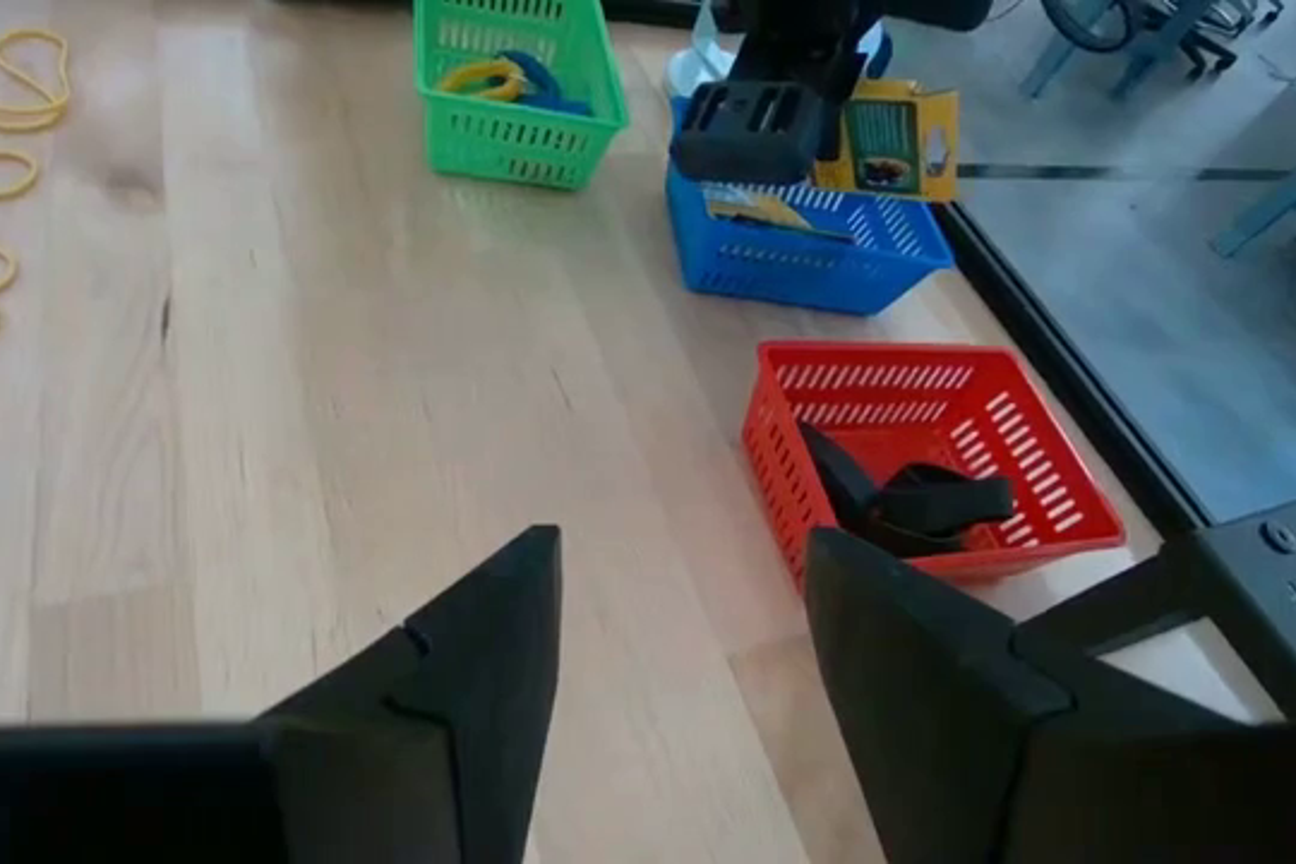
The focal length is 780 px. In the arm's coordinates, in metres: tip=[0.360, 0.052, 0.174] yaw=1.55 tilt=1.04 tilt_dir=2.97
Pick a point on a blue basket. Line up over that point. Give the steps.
Blue basket: pixel (745, 260)
Going straight down, the gripper lands at: (502, 827)
Error right in the image ≈ 0.098 m
Error up in the image ≈ 0.274 m
Image right, in the arm's axes = (cos(yaw), sin(yaw)) = (cos(1.55), sin(1.55)) = (0.021, 1.000)
Image up, in the arm's axes = (-sin(yaw), cos(yaw)) = (-1.000, 0.021)
Move = error right × image right + error up × image up = 0.098 × (0.021, 1.000) + 0.274 × (-1.000, 0.021) = (-0.272, 0.104) m
New position = tip + move = (0.360, 0.052) + (-0.272, 0.104) = (0.088, 0.156) m
Length of the move = √((-0.272)² + 0.104²) = 0.291 m
Already lined up (within 0.02 m)? 0.291 ≥ 0.02, so no
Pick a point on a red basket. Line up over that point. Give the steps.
Red basket: pixel (915, 404)
Going straight down, the gripper lands at: (502, 827)
Error right in the image ≈ 0.194 m
Error up in the image ≈ 0.208 m
Image right, in the arm's axes = (cos(yaw), sin(yaw)) = (cos(1.55), sin(1.55)) = (0.021, 1.000)
Image up, in the arm's axes = (-sin(yaw), cos(yaw)) = (-1.000, 0.021)
Move = error right × image right + error up × image up = 0.194 × (0.021, 1.000) + 0.208 × (-1.000, 0.021) = (-0.204, 0.198) m
New position = tip + move = (0.360, 0.052) + (-0.204, 0.198) = (0.156, 0.250) m
Length of the move = √((-0.204)² + 0.198²) = 0.284 m
Already lined up (within 0.02 m)? 0.284 ≥ 0.02, so no
